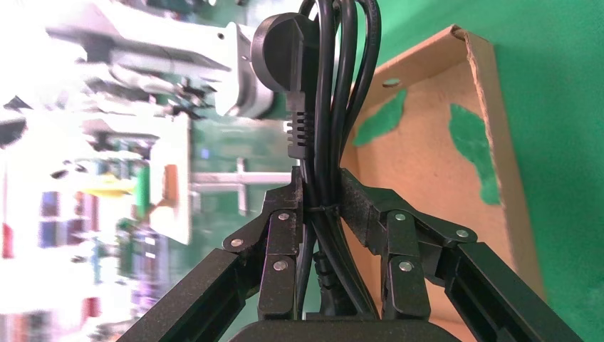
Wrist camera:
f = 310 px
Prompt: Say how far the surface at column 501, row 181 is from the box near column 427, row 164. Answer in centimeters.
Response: Close to 8.3 centimeters.

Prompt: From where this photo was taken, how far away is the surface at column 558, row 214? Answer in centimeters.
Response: 20.7 centimeters, roughly.

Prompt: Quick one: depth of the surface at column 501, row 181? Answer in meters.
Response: 0.210 meters or so.

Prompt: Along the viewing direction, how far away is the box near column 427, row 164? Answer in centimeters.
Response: The camera is 29.0 centimeters from the box near column 427, row 164.

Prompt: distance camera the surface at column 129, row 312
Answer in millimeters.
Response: Close to 3308 millimeters.

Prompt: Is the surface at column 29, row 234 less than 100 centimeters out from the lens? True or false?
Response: False

